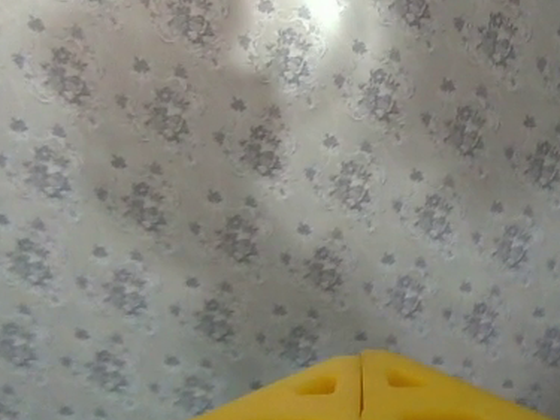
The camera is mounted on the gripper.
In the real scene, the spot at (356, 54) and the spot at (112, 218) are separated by 0.261 metres, point to point.
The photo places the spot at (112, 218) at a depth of 0.545 metres.
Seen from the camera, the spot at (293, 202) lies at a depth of 0.539 metres.
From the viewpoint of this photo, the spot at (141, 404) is 0.613 metres away.
